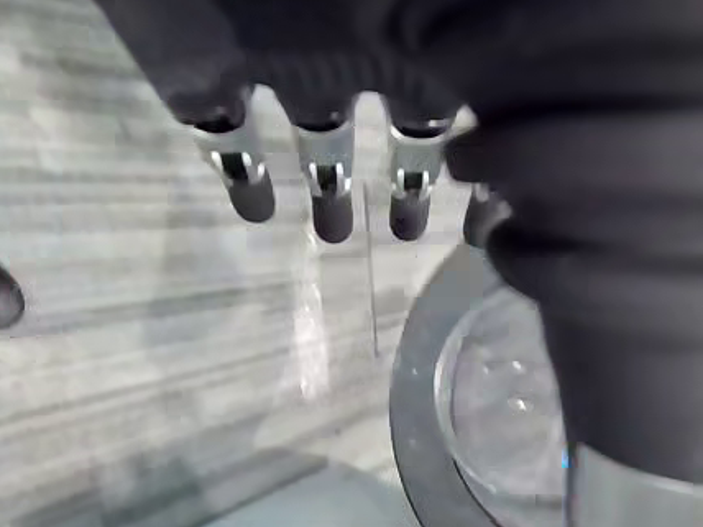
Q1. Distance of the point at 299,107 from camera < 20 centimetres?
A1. yes

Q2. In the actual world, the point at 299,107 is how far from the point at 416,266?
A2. 849 millimetres

